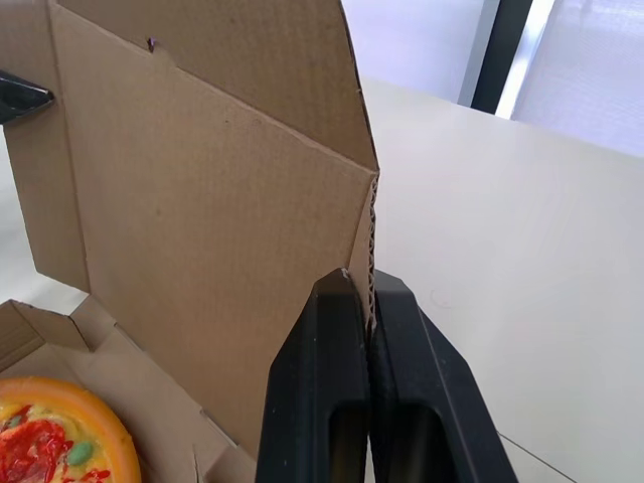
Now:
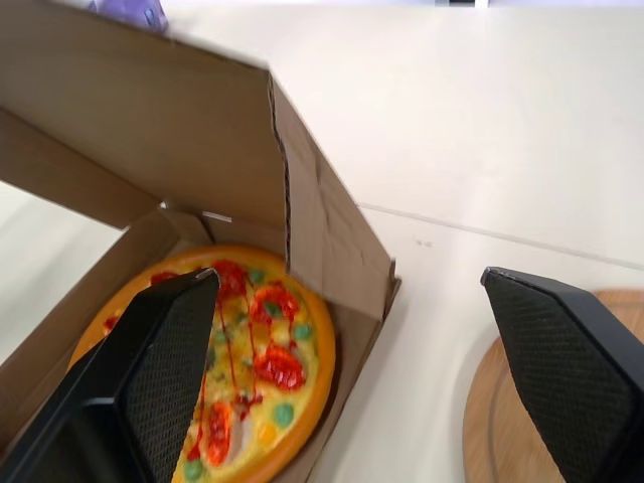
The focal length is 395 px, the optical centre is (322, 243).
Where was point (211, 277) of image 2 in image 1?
on the gripper
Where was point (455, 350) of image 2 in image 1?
out of view
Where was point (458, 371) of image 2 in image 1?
out of view
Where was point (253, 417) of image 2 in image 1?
out of view
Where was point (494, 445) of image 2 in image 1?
out of view
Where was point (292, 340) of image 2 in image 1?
out of view
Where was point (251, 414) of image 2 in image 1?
out of view
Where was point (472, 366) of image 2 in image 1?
out of view
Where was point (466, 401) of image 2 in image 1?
out of view
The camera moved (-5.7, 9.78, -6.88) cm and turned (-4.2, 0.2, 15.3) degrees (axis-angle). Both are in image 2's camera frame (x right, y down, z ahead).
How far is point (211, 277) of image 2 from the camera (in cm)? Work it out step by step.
Match in image 1: it moves with the camera, so can't triangulate
Depth ≈ 9.8 cm
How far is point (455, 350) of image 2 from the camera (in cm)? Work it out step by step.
Match in image 1: out of view, so can't triangulate
Depth ≈ 23.7 cm
